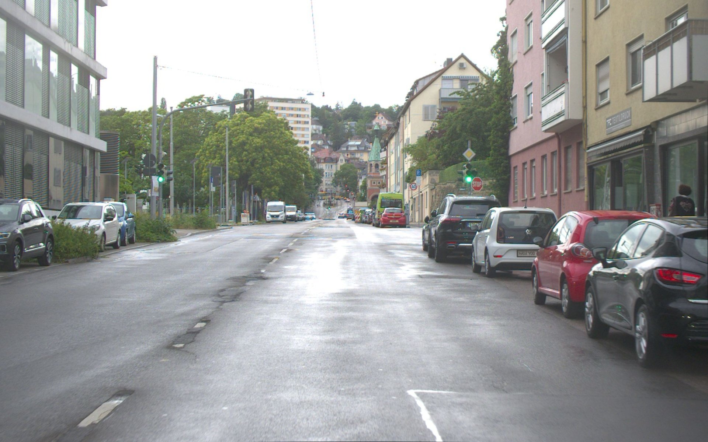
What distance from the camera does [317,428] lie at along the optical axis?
28.2 feet

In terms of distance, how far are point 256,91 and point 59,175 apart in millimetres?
9203

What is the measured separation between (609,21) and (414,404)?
95.1 feet

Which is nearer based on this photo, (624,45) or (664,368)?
(664,368)

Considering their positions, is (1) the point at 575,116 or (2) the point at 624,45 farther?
(1) the point at 575,116

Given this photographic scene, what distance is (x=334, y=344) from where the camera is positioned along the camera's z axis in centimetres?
1368

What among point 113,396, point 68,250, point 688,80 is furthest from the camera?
point 68,250

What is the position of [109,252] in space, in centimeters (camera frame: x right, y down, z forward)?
(-668, 99, 3484)

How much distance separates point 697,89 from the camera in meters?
23.7

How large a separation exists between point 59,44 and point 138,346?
3940 centimetres

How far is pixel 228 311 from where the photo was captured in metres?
17.6

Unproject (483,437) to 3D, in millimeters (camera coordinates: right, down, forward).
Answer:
(877, 1458, 8370)

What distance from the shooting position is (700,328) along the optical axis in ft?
37.8

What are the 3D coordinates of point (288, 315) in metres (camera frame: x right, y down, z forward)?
(-0.86, 1.34, 17.13)

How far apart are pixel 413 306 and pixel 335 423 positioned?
9958 mm

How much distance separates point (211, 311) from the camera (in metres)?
17.6

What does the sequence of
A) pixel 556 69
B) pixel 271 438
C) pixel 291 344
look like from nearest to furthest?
pixel 271 438 → pixel 291 344 → pixel 556 69

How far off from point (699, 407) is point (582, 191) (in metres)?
32.3

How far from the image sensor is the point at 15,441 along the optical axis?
8.07m

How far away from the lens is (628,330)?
1289cm

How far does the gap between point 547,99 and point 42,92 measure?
1939 centimetres

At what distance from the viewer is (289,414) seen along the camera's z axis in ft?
30.0

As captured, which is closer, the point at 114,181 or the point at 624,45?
the point at 624,45
